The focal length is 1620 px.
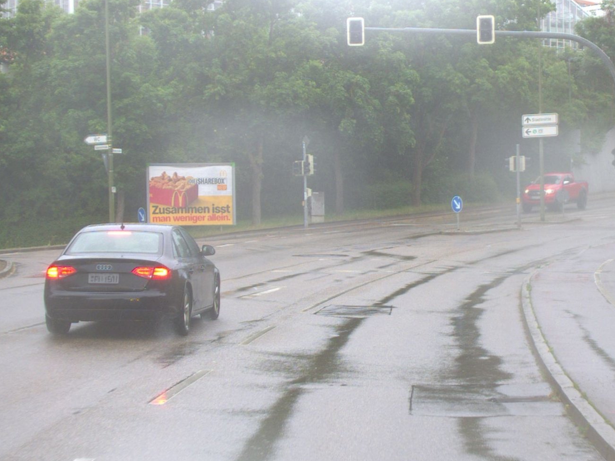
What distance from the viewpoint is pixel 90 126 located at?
221ft

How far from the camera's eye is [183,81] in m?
72.0

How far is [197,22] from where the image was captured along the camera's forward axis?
7201 cm

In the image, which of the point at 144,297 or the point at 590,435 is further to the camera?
the point at 144,297

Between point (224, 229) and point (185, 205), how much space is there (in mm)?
1955

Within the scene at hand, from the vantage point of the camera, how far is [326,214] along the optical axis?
72.6 metres

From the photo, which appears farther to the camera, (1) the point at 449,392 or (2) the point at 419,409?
(1) the point at 449,392

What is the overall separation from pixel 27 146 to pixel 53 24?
18.3 feet

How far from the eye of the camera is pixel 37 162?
72.9 metres

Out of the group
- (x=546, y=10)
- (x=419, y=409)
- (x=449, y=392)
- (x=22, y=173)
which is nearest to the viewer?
(x=419, y=409)

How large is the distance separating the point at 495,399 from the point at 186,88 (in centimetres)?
5412

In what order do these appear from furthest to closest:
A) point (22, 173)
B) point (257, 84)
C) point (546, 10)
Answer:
point (546, 10) → point (22, 173) → point (257, 84)

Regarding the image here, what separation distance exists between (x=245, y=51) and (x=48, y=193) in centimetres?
1069

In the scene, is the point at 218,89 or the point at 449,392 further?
the point at 218,89

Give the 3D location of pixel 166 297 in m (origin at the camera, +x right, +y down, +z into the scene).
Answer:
(-1.66, 0.79, 19.11)

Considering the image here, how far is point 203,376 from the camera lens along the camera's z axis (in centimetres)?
1547

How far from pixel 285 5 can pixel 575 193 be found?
48.9ft

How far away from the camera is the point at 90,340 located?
19.3 metres

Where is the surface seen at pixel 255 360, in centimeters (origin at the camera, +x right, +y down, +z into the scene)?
(-55, 137, 1719)

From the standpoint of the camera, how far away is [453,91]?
78102 millimetres

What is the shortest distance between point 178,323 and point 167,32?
165 ft

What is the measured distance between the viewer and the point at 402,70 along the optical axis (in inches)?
2896

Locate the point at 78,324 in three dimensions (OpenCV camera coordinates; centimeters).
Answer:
(-277, 113, 1959)
